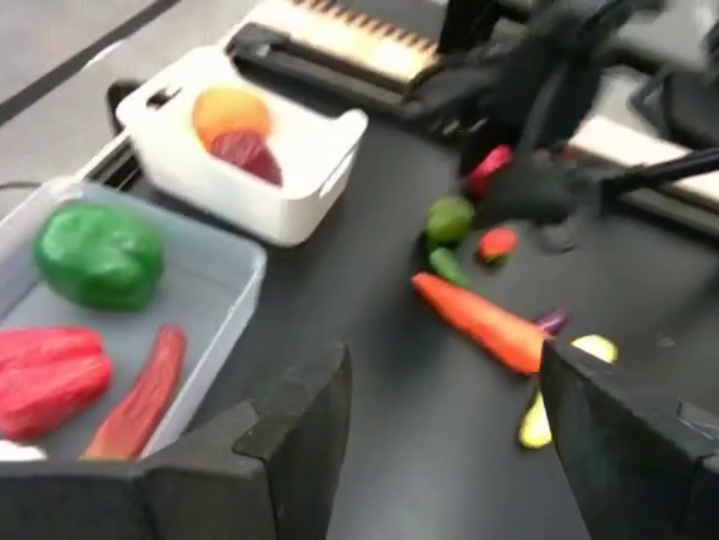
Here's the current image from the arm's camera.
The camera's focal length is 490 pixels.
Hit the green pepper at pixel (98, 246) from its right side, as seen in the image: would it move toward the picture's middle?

no

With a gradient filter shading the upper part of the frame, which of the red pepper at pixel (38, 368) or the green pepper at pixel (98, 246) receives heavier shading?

the green pepper

